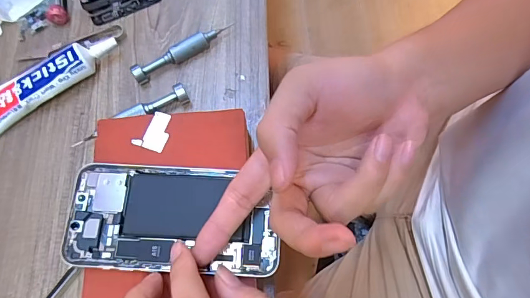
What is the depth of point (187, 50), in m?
0.348
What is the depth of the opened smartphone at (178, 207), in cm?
26.9
